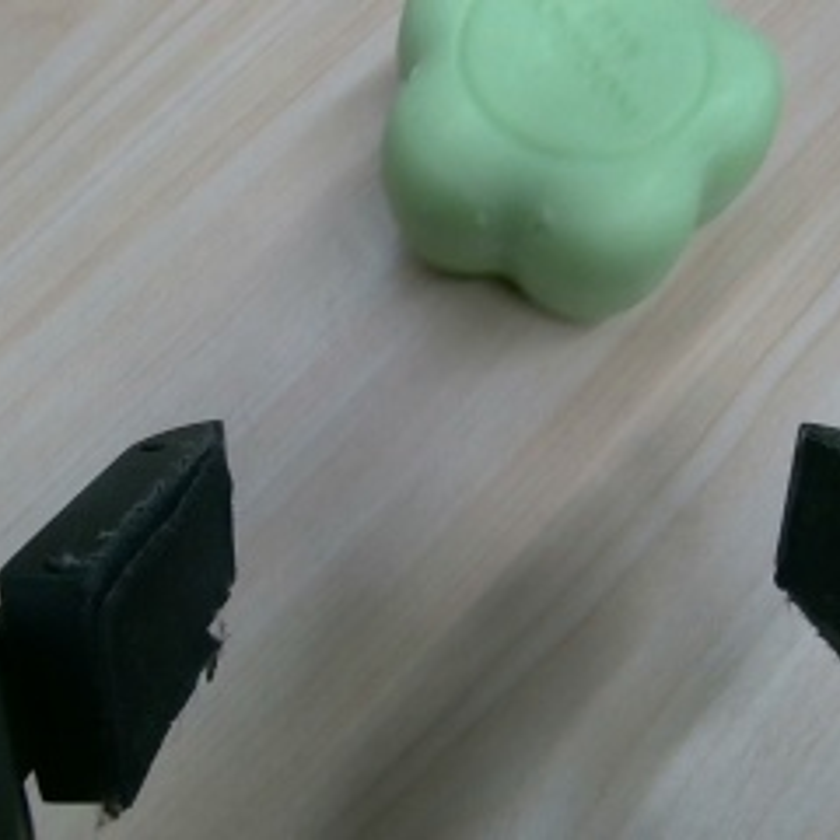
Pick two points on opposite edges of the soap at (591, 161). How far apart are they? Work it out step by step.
Physical size ~ 5.9 cm
Edge pixels: (386, 161), (761, 161)
Size in the image = 761 - 386 = 375 px
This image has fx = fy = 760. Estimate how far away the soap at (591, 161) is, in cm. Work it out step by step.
Depth = focal length * physical size / size in the image = 760 * 5.9 / 375 = 12.0 cm
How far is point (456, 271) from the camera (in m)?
0.135
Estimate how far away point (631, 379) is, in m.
0.139
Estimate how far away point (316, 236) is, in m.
0.147
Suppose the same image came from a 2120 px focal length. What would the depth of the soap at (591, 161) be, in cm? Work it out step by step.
Depth = focal length * physical size / size in the image = 2120 * 5.9 / 375 = 33.4 cm
